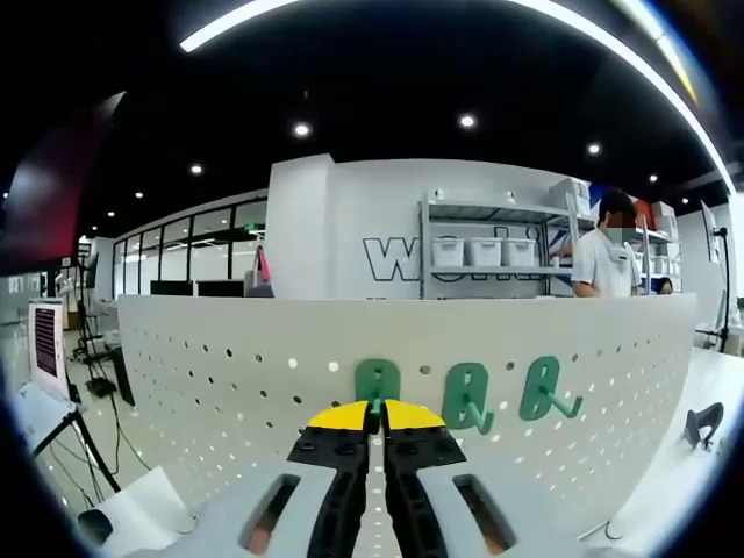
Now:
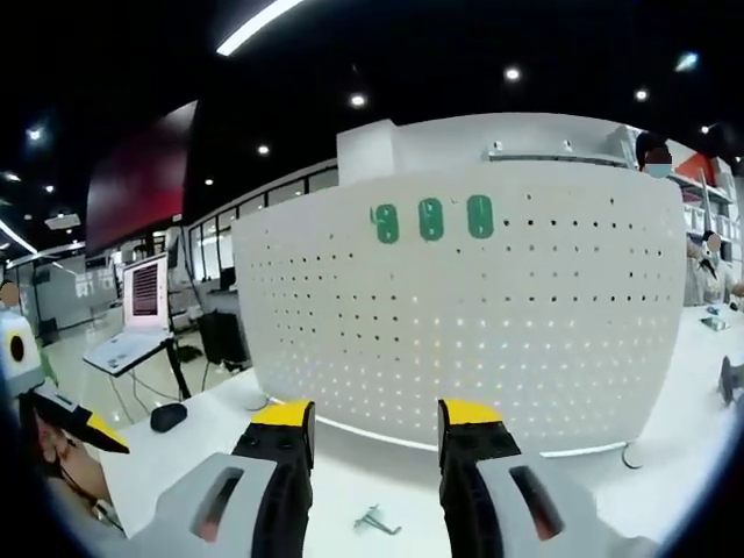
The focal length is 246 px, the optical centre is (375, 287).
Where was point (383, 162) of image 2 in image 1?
[315, 200]
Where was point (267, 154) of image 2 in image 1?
[200, 173]
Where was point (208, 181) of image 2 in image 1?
[138, 194]
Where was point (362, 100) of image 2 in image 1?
[306, 130]
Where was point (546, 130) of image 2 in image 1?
[488, 180]
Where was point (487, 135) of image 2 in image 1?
[428, 180]
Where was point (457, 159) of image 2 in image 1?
[392, 204]
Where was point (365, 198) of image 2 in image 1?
[335, 343]
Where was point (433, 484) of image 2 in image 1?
out of view
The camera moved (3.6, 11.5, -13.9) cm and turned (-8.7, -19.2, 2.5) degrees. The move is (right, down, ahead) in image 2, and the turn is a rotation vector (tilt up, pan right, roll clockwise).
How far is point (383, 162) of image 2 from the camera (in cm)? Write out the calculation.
Same point in image 1: (315, 200)
Lens distortion: too large to triangulate
Depth by eye ≈ 243.3 cm
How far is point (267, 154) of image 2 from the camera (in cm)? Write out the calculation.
Same point in image 1: (200, 173)
Lens distortion: too large to triangulate
Depth by eye ≈ 324.7 cm
